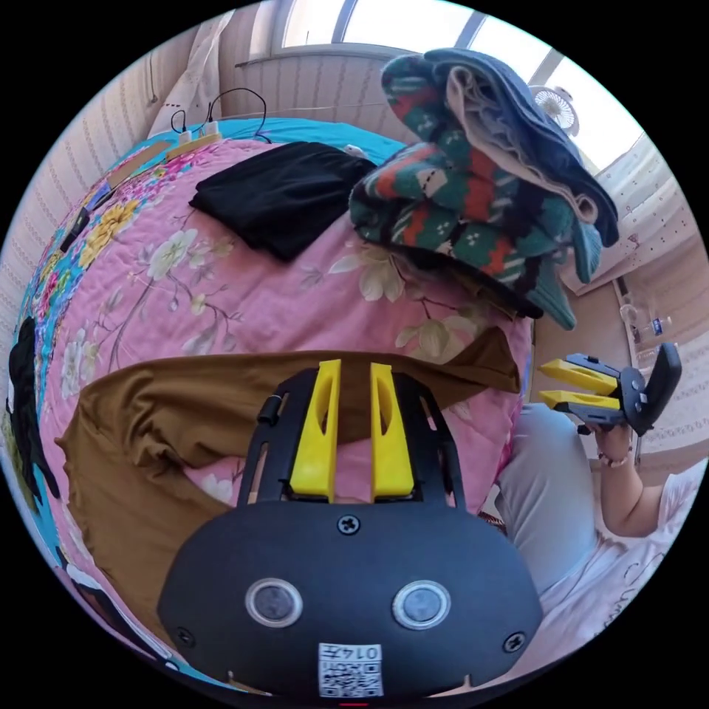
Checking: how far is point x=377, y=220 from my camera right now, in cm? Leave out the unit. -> 24.8
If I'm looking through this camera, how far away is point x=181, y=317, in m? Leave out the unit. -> 0.207
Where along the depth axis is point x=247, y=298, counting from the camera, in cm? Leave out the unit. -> 23.0
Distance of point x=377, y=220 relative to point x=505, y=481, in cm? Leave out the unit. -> 45.8
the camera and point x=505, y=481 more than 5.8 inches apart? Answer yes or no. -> yes
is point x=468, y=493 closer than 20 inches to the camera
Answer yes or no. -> yes
